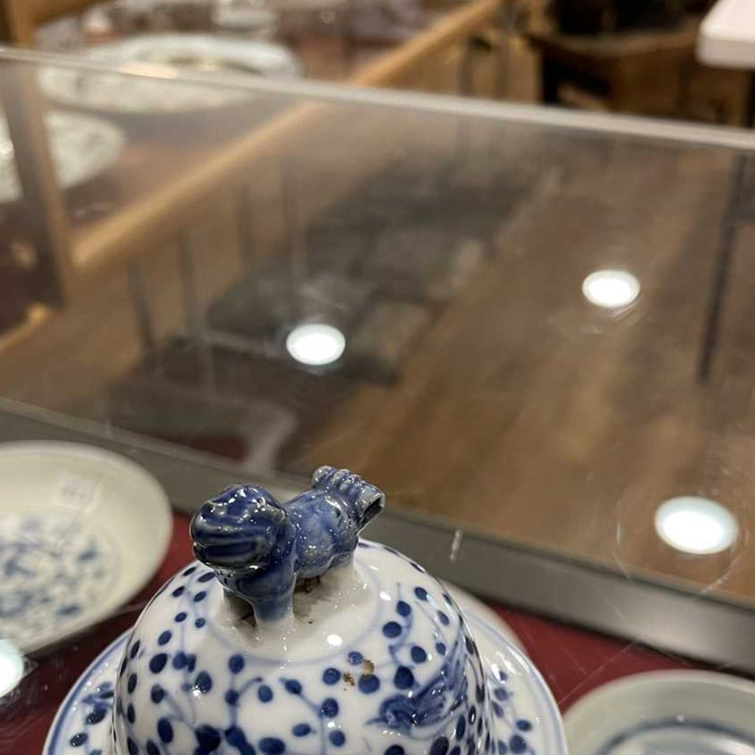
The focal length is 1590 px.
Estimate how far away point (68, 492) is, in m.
1.010
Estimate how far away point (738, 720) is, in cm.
81.4
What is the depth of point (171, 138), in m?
1.499
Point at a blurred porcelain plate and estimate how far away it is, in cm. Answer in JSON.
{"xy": [166, 60], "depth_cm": 170.3}
